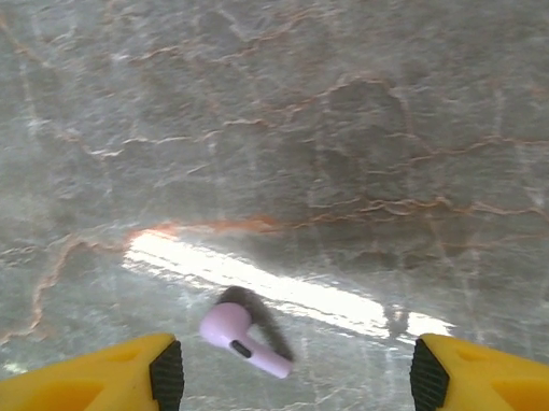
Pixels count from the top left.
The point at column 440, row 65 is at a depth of 11.1 centimeters.
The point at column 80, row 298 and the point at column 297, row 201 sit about 8.8 centimeters from each other.
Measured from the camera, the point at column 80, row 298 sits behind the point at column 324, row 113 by 3.4 centimeters.
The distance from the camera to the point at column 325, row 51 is 11.7 centimeters.
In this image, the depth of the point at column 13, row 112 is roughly 14.5 centimeters.
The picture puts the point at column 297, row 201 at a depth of 12.8 centimeters.
